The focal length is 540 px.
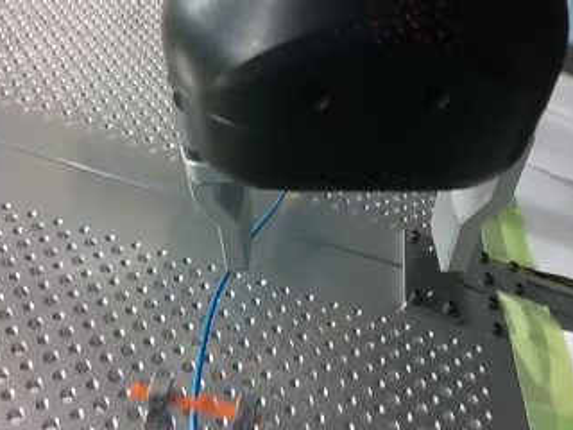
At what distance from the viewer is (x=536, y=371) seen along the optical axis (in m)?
0.42

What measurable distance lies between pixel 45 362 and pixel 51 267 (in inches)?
3.03

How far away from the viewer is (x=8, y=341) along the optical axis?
0.34 metres

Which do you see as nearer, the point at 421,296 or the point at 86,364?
the point at 86,364

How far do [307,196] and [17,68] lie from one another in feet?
1.05

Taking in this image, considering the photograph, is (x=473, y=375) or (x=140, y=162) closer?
(x=473, y=375)

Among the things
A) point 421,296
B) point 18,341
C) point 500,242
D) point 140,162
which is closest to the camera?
point 18,341

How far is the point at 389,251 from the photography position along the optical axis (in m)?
0.49

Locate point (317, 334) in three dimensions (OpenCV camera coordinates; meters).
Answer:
(0.023, 0.088, 0.398)

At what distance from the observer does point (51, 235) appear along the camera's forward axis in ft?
1.34

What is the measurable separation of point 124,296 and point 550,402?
32.4 cm

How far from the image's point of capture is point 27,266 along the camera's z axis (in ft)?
1.25

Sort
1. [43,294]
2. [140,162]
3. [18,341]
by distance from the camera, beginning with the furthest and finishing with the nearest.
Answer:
1. [140,162]
2. [43,294]
3. [18,341]

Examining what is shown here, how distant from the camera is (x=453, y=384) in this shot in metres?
0.39

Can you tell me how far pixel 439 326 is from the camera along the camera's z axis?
434 mm

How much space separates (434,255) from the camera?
49.9cm

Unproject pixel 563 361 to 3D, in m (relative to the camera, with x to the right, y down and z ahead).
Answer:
(0.225, 0.119, 0.433)

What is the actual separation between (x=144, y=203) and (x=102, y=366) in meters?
0.16

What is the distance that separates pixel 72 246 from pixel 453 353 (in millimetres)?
299

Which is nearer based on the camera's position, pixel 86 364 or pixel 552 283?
pixel 86 364

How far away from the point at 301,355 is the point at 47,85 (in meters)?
0.38

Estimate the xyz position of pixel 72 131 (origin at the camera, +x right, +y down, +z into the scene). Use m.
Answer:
(-0.195, -0.076, 0.508)

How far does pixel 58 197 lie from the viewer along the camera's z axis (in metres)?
0.44
